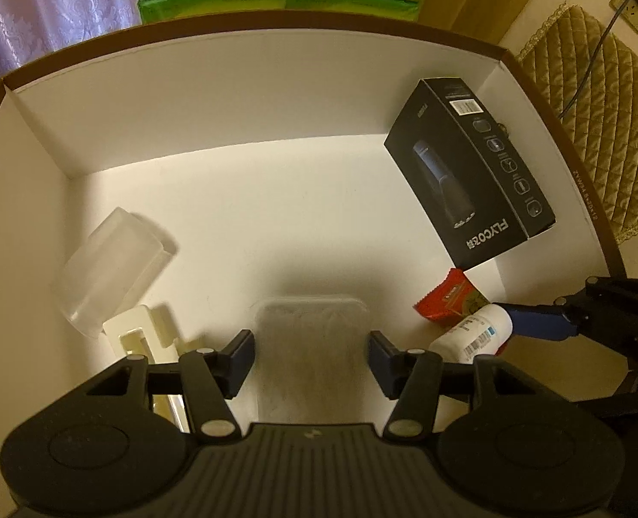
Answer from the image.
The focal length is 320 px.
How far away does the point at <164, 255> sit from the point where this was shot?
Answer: 19.1 centimeters
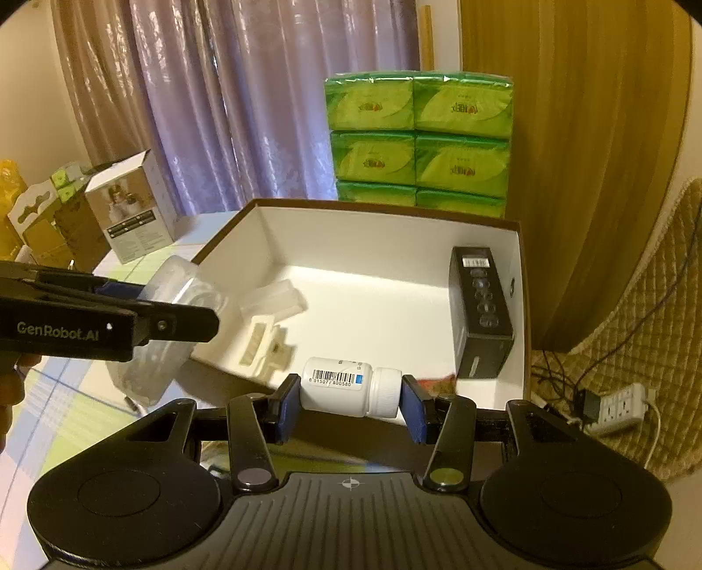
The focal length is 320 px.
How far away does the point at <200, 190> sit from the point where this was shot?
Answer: 148.9 centimeters
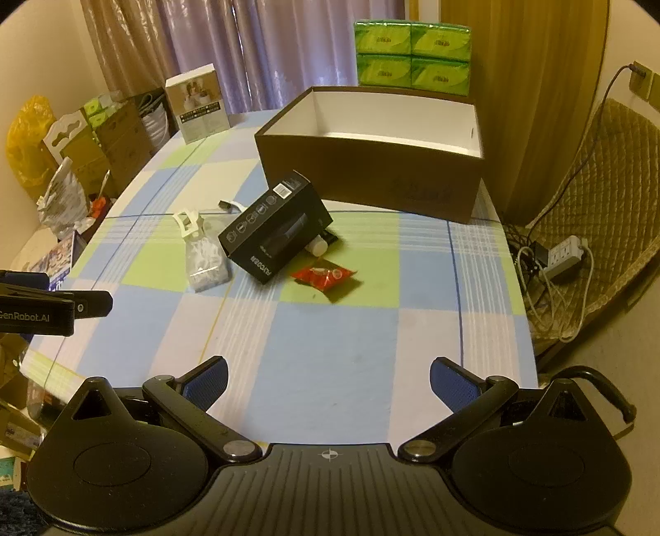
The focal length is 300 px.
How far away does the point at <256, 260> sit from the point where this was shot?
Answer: 36.5 centimeters
